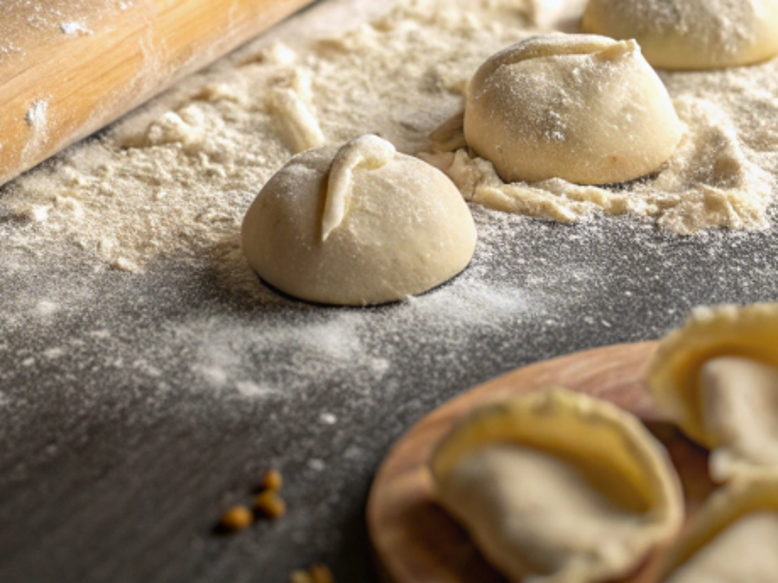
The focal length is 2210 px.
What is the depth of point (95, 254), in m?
0.653
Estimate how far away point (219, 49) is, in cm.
74.7
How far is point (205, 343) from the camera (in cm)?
61.8
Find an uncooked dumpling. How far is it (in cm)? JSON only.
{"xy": [775, 575], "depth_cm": 52.1}
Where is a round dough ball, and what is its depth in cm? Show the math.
Location: (357, 225)
Opposite edges: (242, 228), (474, 223)
Size in the image = √((474 - 242)² + (228 - 223)²) = 232 px
Physical size ≈ 6.7 cm
Depth = focal length × physical size / size in the image = 2210 × 6.7 / 232 = 63.8 cm
